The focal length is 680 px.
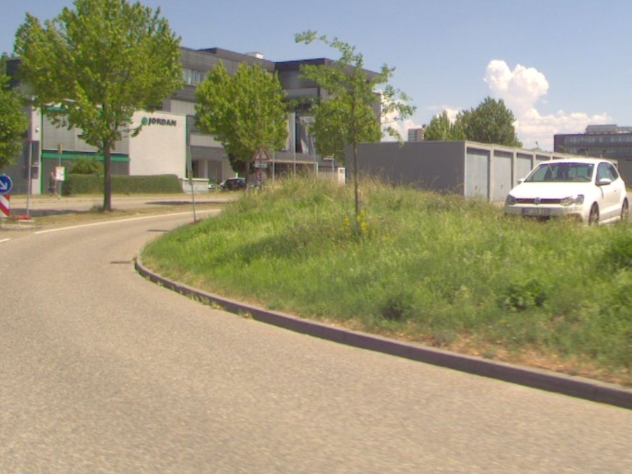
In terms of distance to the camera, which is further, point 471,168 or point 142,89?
point 142,89

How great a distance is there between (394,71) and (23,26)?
24.1m

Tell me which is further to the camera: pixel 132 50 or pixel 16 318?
pixel 132 50

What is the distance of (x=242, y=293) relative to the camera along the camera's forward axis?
10099 millimetres

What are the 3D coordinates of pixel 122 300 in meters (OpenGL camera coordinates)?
(-2.72, -0.86, -10.75)

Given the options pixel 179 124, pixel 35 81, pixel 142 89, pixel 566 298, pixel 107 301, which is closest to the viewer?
pixel 566 298

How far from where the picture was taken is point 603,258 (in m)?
8.14

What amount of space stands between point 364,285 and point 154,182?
50.1 metres

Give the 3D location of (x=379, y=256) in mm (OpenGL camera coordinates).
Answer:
(981, -292, -10495)

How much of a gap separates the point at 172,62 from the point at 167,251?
18639mm

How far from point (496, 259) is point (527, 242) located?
3.49 feet

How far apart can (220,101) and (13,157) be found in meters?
13.0

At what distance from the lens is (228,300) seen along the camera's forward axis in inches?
388

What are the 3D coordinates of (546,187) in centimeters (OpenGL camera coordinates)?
(416, 84, -1185)

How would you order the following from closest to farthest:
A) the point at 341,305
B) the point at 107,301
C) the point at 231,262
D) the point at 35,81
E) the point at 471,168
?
the point at 341,305, the point at 107,301, the point at 231,262, the point at 471,168, the point at 35,81

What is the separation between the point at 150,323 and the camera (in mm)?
8879

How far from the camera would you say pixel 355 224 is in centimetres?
1239

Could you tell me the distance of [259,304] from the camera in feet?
30.7

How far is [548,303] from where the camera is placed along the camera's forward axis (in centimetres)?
695

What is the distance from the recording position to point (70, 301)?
1071cm

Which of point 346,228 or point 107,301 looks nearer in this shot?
point 107,301

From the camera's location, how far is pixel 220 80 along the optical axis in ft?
148

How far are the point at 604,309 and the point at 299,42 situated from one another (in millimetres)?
8144
